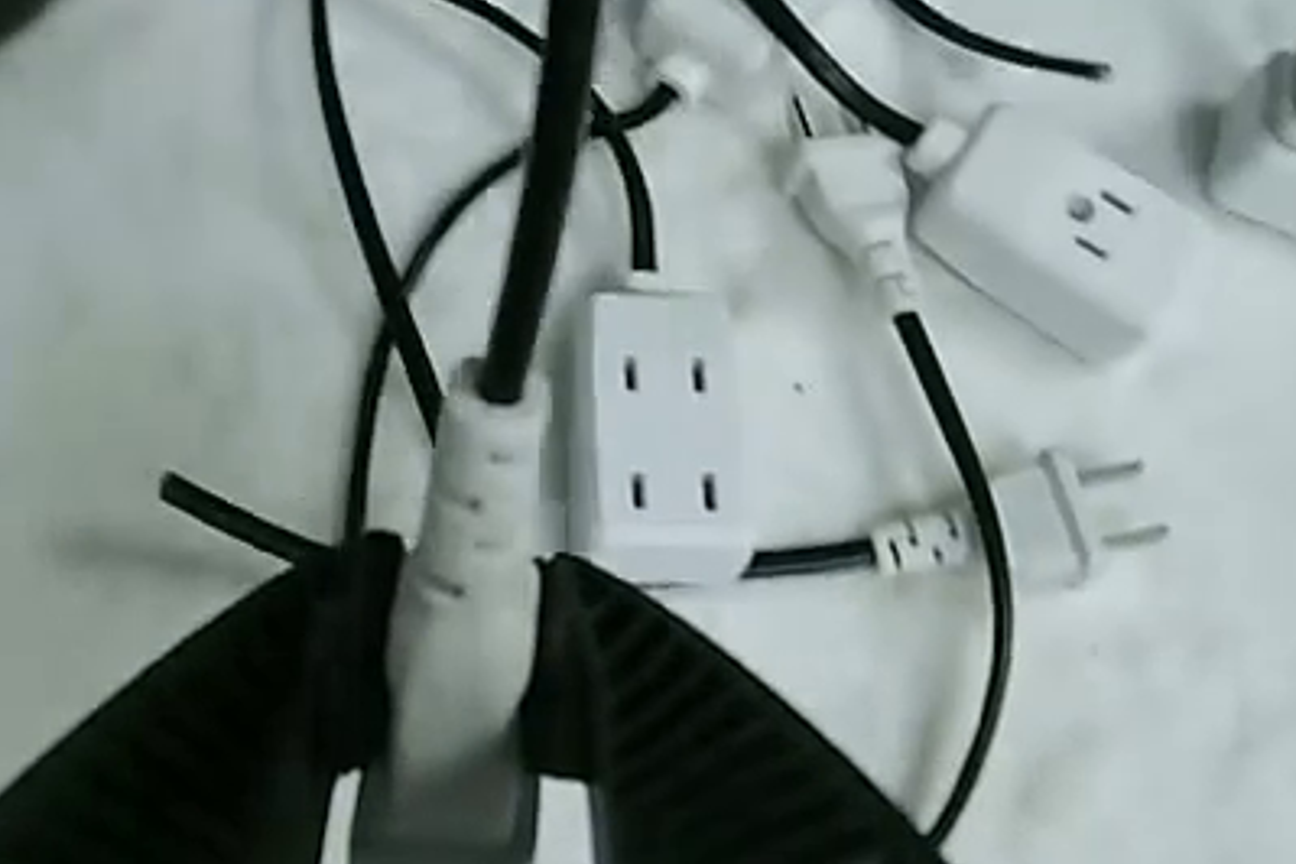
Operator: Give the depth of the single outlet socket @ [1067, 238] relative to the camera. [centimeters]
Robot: 27.3
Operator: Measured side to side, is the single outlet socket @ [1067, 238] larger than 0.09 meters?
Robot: nope
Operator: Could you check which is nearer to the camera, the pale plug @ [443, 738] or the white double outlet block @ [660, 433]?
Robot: pale plug
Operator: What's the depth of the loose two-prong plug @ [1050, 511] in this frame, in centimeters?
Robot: 26.0
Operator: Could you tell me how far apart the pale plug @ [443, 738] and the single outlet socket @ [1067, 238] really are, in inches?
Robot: 7.6
